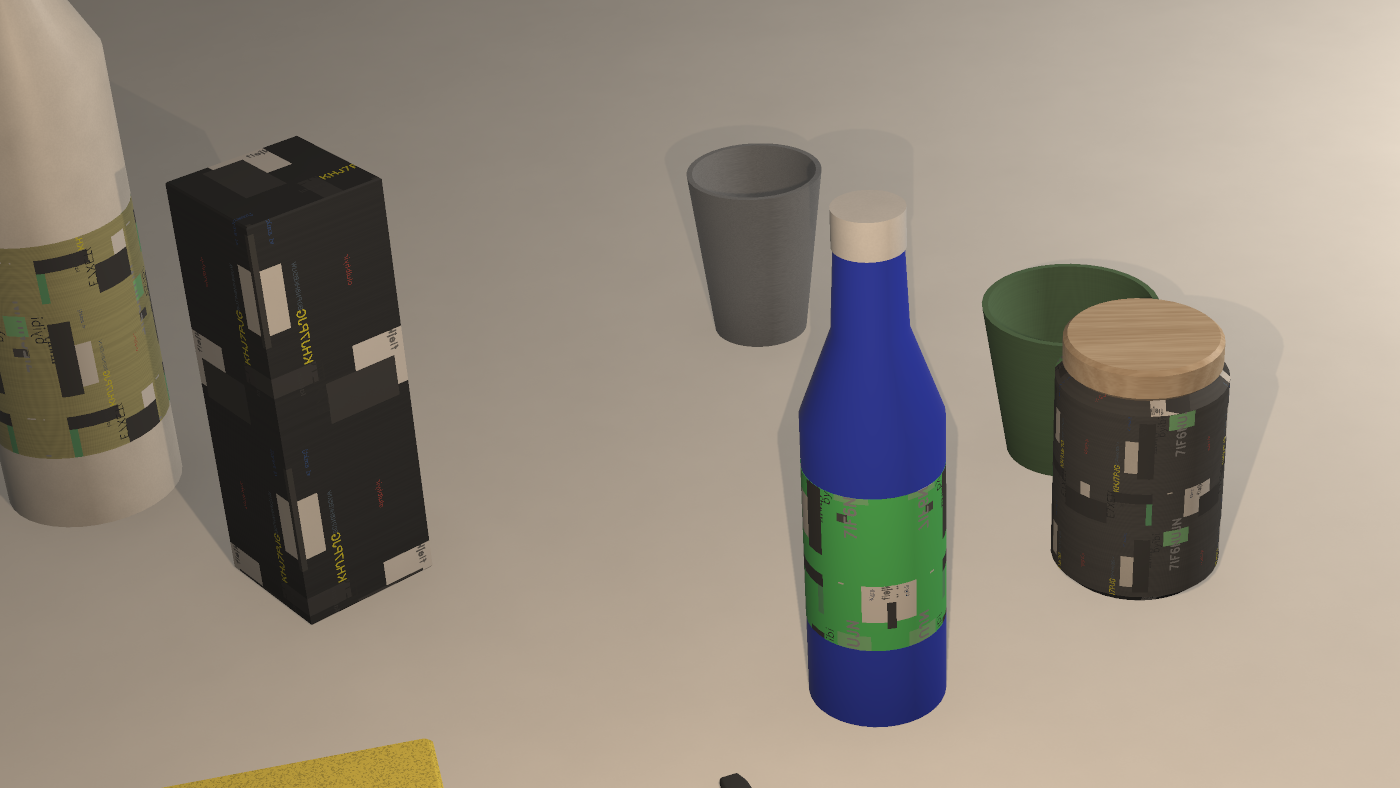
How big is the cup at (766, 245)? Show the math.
Real size ≈ 11.1 cm
Opposite edges: (748, 144), (785, 342)
Apparent size = √((785 - 748)² + (342 - 144)²) = 201 px
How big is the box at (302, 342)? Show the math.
Real size ≈ 21.6 cm
Opposite edges: (267, 146), (350, 605)
Apparent size = √((350 - 267)² + (605 - 146)²) = 466 px
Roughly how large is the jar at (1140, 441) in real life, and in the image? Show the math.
Real size ≈ 13.6 cm
Opposite edges: (1136, 599), (1144, 298)
Apparent size = √((1144 - 1136)² + (599 - 298)²) = 301 px
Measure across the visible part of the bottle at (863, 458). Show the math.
Real size ≈ 5.9 cm
Opposite edges: (800, 458), (945, 458)
Apparent size = 945 - 800 = 145 px
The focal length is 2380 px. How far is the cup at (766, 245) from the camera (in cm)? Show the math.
Depth = focal length · real size / apparent size = 2380 · 11.1 / 201 = 131.4 cm
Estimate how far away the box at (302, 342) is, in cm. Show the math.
Depth = focal length · real size / apparent size = 2380 · 21.6 / 466 = 110.3 cm
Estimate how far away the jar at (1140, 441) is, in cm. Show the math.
Depth = focal length · real size / apparent size = 2380 · 13.6 / 301 = 107.5 cm
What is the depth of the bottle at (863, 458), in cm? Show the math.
Depth = focal length · real size / apparent size = 2380 · 5.9 / 145 = 96.8 cm
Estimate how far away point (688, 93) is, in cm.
162.8
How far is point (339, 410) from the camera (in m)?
1.069
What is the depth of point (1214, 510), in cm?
107.3
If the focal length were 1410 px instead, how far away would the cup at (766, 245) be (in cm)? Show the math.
Depth = focal length · real size / apparent size = 1410 · 11.1 / 201 = 77.9 cm
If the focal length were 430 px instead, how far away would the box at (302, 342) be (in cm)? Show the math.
Depth = focal length · real size / apparent size = 430 · 21.6 / 466 = 19.9 cm
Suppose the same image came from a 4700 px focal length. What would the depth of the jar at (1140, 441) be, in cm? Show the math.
Depth = focal length · real size / apparent size = 4700 · 13.6 / 301 = 212.4 cm
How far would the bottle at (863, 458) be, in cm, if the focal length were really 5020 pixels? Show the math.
Depth = focal length · real size / apparent size = 5020 · 5.9 / 145 = 204.3 cm
